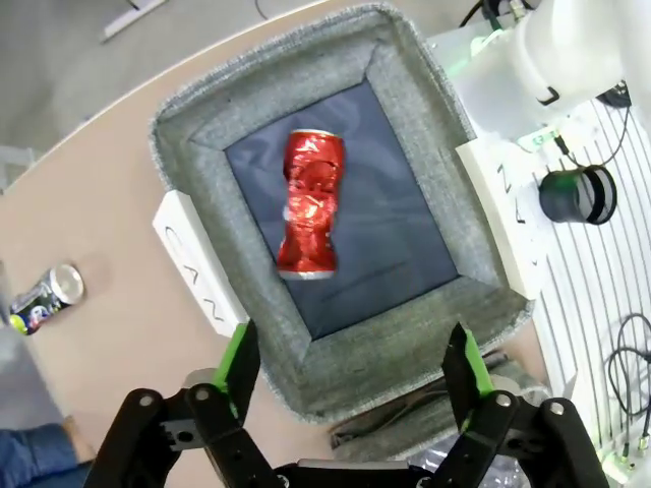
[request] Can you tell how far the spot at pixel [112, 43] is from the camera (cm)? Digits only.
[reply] 119.4
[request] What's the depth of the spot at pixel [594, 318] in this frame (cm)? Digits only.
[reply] 50.5
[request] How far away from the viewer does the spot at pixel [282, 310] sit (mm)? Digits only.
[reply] 356
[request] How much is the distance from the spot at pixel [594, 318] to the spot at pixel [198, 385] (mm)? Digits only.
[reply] 645
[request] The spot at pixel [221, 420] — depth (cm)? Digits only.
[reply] 8.8
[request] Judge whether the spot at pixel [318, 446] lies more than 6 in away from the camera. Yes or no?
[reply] Yes
